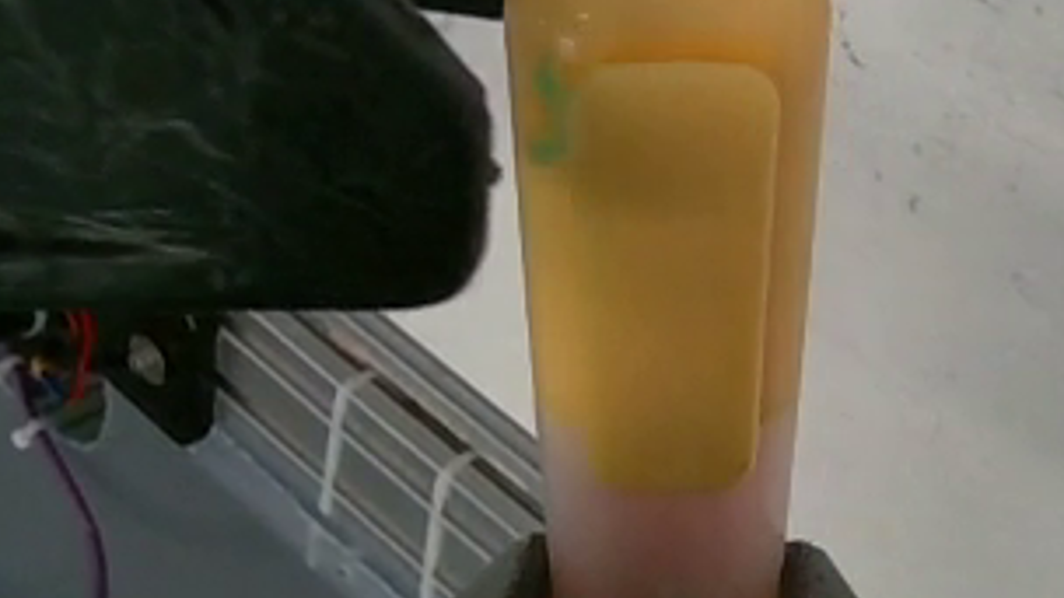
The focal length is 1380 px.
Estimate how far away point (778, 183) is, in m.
0.101
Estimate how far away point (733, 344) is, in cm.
11.0
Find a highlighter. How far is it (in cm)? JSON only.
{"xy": [670, 47], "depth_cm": 9.4}
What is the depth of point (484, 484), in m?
0.429
